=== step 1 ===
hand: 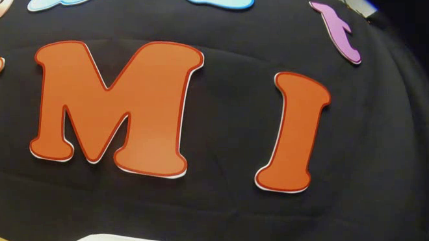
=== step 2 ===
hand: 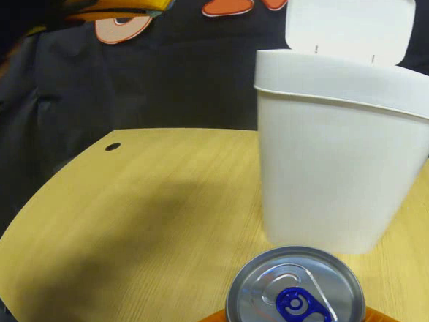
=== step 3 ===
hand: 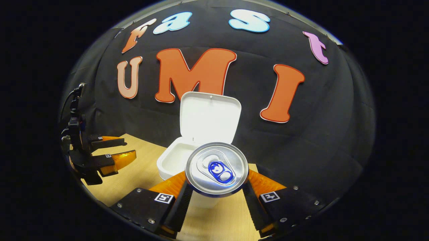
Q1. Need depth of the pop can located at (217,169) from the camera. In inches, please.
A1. Approx. 3.9 inches.

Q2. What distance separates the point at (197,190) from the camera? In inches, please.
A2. Approx. 3.5 inches.

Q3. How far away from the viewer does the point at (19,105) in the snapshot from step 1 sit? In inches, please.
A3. Approx. 12.3 inches.

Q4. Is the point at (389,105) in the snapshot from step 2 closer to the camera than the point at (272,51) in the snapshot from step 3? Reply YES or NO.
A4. YES.

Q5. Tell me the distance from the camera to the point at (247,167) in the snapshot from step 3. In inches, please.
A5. Approx. 3.9 inches.

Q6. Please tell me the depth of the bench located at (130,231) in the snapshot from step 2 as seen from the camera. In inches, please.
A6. Approx. 14.8 inches.

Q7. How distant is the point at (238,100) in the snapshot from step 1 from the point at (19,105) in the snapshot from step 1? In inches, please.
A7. Approx. 18.4 inches.

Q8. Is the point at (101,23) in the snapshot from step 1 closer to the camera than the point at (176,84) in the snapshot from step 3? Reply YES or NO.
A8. YES.

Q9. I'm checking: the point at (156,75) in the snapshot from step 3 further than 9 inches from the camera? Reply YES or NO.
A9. YES.

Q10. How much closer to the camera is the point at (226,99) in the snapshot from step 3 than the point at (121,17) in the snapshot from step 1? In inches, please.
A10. 2.4 inches.

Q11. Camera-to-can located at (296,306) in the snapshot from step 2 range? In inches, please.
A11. Approx. 3.2 inches.

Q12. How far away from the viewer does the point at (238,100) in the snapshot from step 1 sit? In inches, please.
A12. Approx. 16.0 inches.

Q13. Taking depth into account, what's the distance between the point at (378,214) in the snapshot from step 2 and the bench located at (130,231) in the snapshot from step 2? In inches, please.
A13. Approx. 15.0 inches.

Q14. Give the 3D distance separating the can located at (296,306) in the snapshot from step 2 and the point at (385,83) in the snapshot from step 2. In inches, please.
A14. Approx. 7.4 inches.

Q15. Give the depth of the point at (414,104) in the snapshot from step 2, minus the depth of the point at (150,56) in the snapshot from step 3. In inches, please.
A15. -8.1 inches.

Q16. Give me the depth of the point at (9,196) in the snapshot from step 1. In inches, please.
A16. Approx. 12.2 inches.

